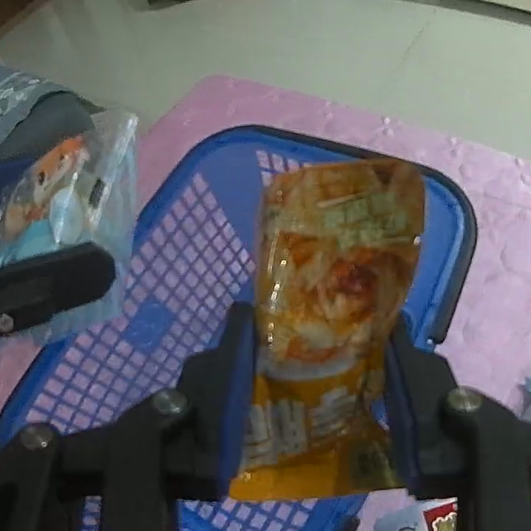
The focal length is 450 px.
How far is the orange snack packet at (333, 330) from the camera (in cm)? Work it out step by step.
Actual size ≈ 3.0 cm
Edge pixels: (256, 323), (388, 336)
Size in pixels = √((388 − 256)² + (336 − 323)²) = 133 px
Depth = focal length × actual size ÷ size in pixels = 450 × 3.0 ÷ 133 = 10.2 cm
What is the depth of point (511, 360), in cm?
27.2
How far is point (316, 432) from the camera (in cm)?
9.7
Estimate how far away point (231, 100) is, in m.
0.49
